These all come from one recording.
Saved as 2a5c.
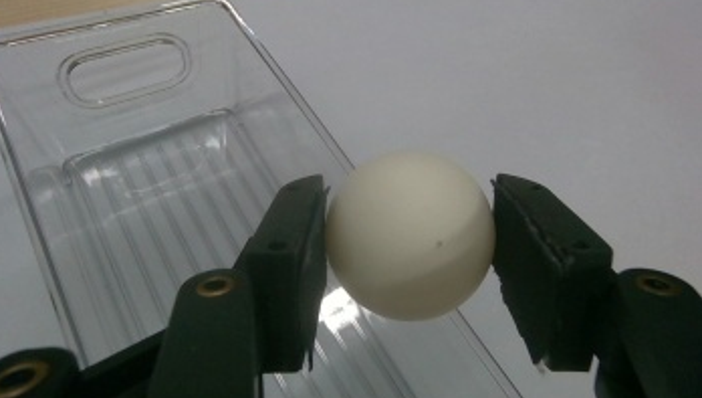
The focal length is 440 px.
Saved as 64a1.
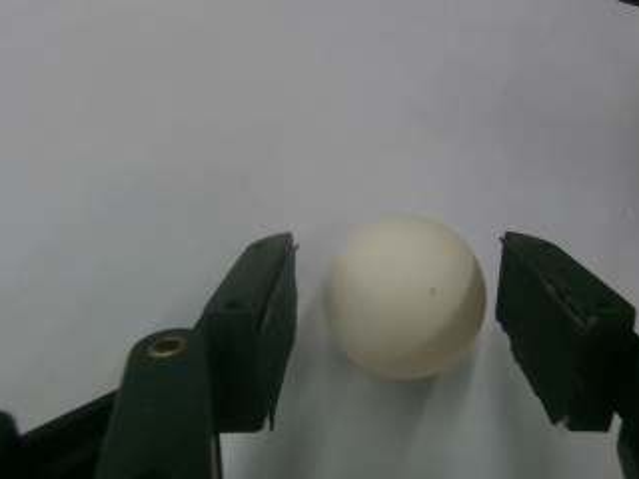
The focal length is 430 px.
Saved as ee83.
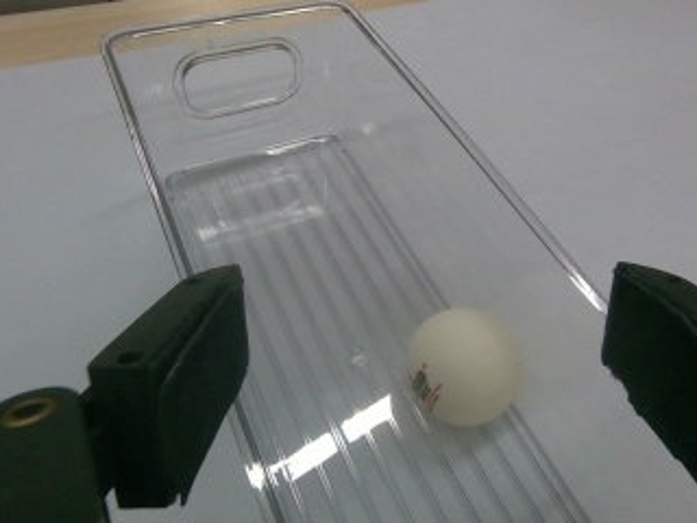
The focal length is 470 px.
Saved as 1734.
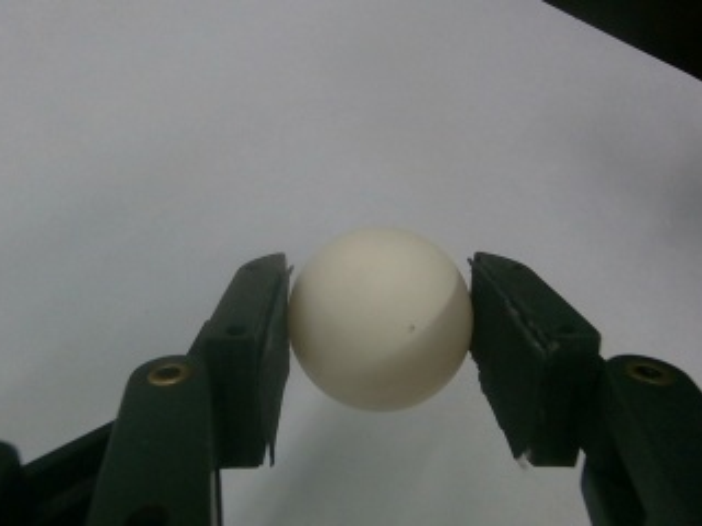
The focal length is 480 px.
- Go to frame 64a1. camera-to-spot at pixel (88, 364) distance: 115 millimetres.
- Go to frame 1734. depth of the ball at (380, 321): 79 millimetres.
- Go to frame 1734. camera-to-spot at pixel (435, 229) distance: 230 millimetres.
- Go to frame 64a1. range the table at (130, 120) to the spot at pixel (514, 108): 164 millimetres.
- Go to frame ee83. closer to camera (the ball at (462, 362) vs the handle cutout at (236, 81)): The ball.
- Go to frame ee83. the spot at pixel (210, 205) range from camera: 225 millimetres.
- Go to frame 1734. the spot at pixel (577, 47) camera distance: 383 millimetres.
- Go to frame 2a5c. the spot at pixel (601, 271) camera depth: 69 millimetres.
